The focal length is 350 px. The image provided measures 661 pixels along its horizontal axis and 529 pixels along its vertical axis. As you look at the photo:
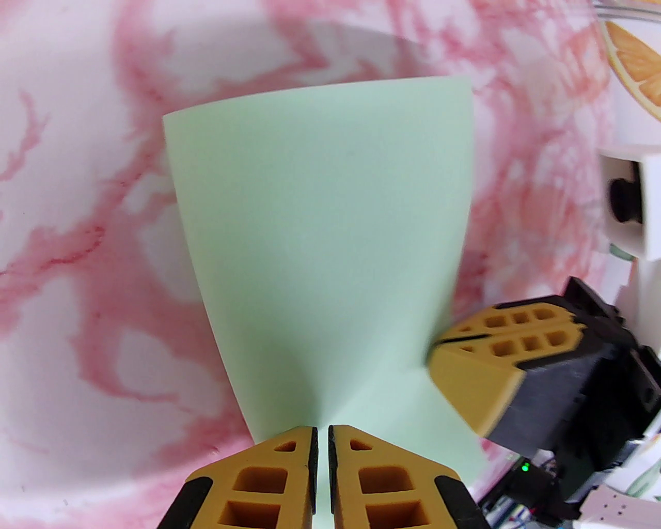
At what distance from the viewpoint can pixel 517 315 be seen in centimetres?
13.4

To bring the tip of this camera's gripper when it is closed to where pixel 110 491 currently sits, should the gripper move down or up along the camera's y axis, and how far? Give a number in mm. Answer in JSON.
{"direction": "down", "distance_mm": 22}

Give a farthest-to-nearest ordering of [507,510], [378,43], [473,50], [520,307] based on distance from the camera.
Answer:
[507,510], [520,307], [473,50], [378,43]

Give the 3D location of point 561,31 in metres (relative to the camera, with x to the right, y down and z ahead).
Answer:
(0.200, -0.195, 0.176)

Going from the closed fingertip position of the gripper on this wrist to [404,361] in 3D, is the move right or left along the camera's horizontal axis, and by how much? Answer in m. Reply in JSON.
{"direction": "right", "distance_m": 0.034}

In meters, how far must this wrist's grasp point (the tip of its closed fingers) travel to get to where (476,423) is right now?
0.07

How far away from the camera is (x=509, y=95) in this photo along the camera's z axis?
0.14 metres

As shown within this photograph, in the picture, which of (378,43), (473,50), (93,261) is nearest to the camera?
(93,261)

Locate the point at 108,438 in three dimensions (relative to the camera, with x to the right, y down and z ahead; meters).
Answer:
(-0.057, 0.046, 0.070)

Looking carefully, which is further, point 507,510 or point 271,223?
point 507,510

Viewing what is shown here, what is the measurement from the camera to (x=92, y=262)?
0.204ft

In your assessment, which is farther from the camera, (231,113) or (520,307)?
(520,307)

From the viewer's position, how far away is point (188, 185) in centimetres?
6.7

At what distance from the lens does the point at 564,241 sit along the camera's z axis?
223mm

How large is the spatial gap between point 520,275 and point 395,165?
0.14 m

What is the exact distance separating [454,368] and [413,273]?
4.9 centimetres

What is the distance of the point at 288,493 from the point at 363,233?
0.06 metres

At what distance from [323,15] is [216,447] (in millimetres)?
127

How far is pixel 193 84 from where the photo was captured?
6.5cm

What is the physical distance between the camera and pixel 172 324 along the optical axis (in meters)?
0.08

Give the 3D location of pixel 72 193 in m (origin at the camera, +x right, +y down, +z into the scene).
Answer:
(-0.051, -0.015, 0.056)

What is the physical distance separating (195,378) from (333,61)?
0.09 m

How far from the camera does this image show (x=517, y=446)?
11.3cm

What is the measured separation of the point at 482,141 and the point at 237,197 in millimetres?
110

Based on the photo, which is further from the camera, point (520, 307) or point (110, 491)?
point (520, 307)

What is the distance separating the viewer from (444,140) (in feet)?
0.33

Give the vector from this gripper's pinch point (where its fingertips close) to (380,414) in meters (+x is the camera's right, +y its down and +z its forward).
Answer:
(0.027, 0.008, 0.025)
